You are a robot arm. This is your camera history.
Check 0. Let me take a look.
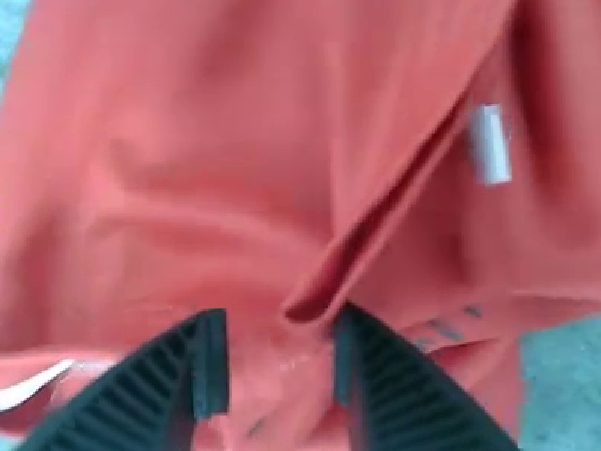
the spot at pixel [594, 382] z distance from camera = 21.8 centimetres
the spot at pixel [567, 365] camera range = 21.6 centimetres
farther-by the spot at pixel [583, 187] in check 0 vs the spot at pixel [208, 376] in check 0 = 3.7 centimetres
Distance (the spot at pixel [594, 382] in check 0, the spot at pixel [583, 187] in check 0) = 9.0 centimetres
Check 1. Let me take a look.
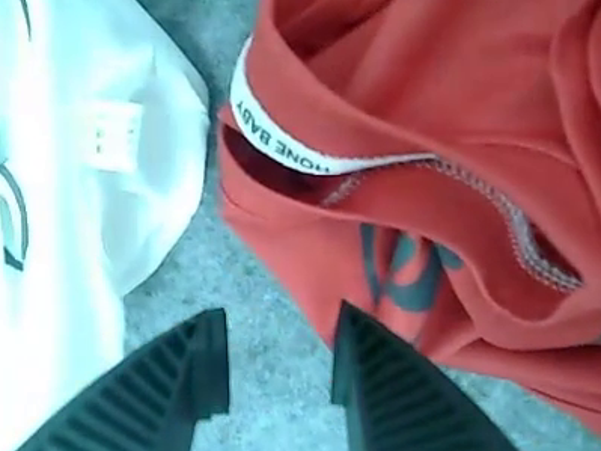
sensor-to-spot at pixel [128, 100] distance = 14.4 centimetres
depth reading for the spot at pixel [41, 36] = 13.5 centimetres
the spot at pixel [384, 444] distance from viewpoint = 9.6 centimetres
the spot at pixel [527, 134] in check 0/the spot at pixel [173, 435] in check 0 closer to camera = the spot at pixel [173, 435] in check 0
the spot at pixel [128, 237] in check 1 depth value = 15.8 centimetres
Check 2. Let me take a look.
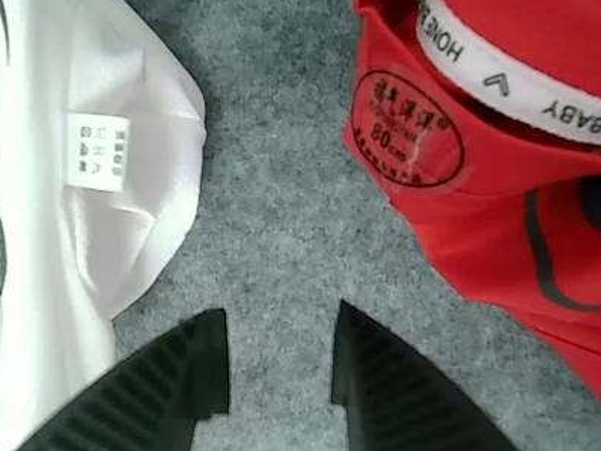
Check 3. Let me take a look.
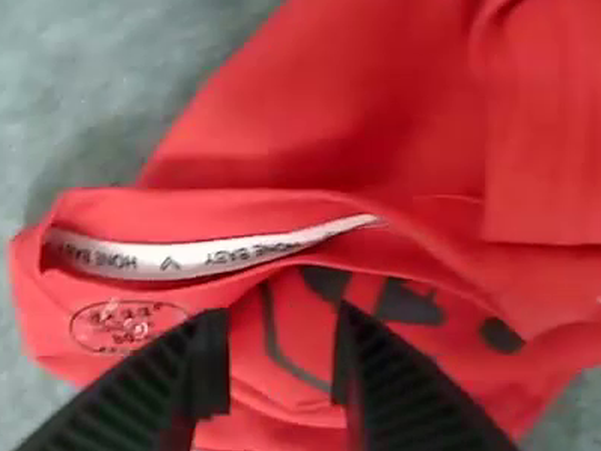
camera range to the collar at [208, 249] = 16.8 centimetres
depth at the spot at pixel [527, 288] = 16.6 centimetres
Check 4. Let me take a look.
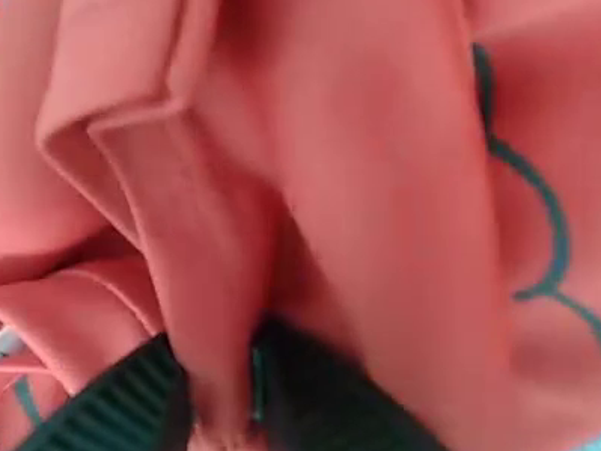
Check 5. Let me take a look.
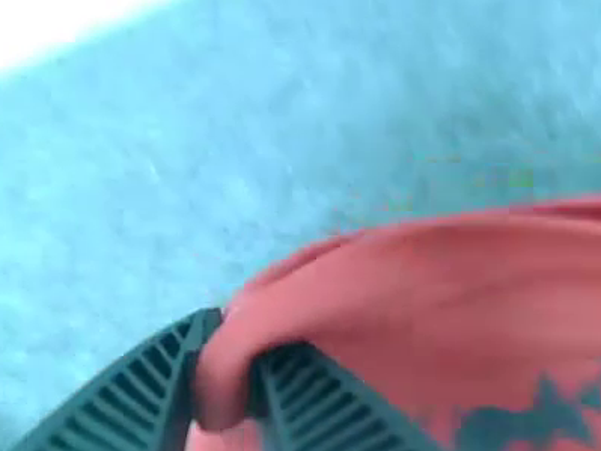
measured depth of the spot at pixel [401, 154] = 35.8 centimetres
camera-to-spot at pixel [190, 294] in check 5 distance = 35.0 centimetres
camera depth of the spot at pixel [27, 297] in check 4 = 13.3 centimetres
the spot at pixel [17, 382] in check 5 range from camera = 34.7 centimetres
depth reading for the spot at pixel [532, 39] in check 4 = 12.7 centimetres
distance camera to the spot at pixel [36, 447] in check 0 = 9.0 centimetres
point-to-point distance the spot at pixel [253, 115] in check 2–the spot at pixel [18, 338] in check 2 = 8.2 centimetres
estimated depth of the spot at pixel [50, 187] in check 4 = 13.3 centimetres
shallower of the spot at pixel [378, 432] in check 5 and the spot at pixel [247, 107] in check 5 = the spot at pixel [378, 432] in check 5
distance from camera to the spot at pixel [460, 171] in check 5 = 35.1 centimetres
